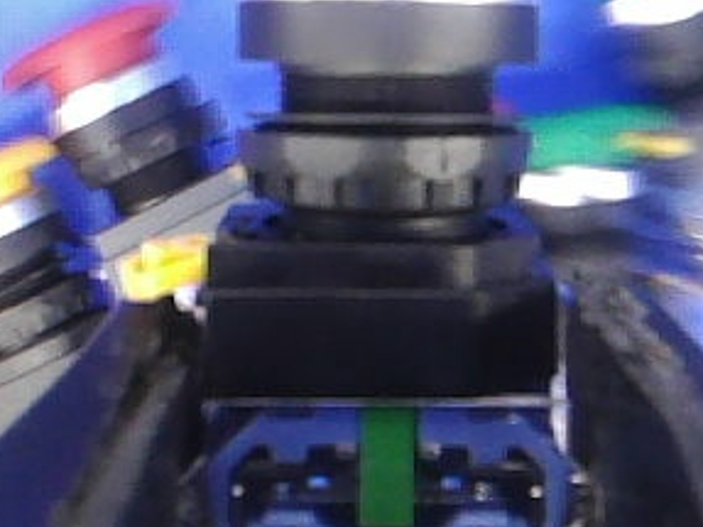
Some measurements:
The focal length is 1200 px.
Measured from the camera, the closer of the surface at [99, 435] and the surface at [202, 476] is the surface at [99, 435].
distance from the surface at [571, 33] to the surface at [238, 398] is roughly 0.19m
Going straight from the surface at [449, 258] to the red mushroom-head push button located at [388, 175] covers 0.01m.
